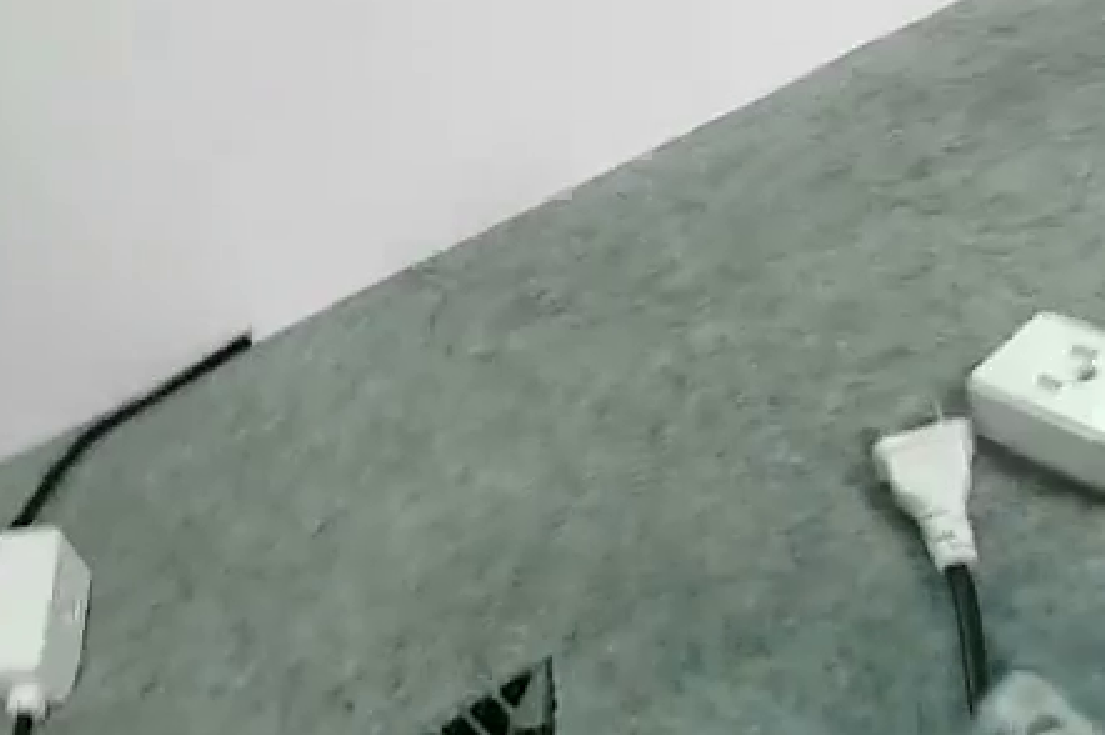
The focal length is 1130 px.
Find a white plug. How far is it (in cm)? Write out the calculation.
Location: (38, 581)
Opposite edges: (21, 714), (44, 528)
Size in pixels = √((44 - 21)² + (714 - 528)²) = 187 px
True size ≈ 5.8 cm
Distance = focal length · true size / size in pixels = 1130 · 5.8 / 187 = 35.0 cm
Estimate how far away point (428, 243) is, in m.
0.432
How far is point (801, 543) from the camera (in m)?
0.285
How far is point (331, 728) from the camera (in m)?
0.301
